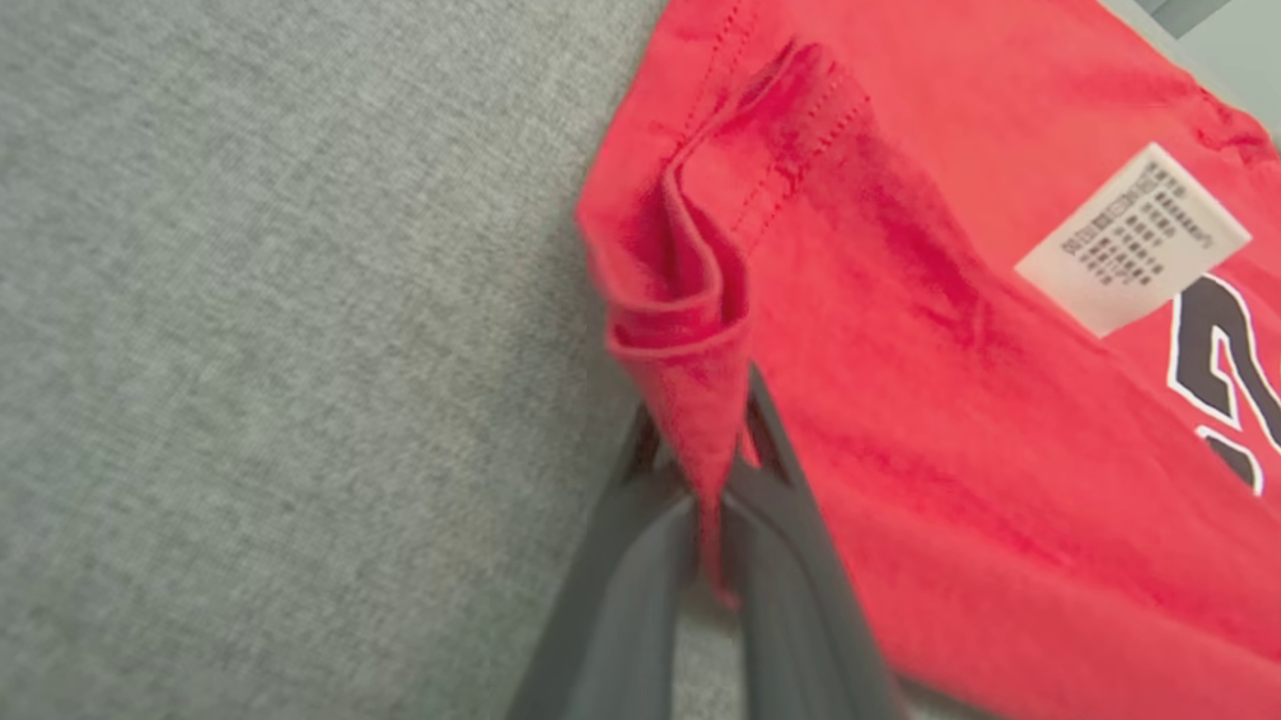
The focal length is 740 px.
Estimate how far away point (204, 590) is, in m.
0.08
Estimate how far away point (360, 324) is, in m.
0.10
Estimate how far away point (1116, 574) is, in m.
0.13
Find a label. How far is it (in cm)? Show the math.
Location: (1132, 241)
Opposite edges: (1068, 311), (1203, 187)
Size in the image = sqrt((1203 - 1068)^2 + (311 - 187)^2) = 183 px
Real size: about 3.2 cm
Depth = focal length * real size / size in the image = 740 * 3.2 / 183 = 12.9 cm
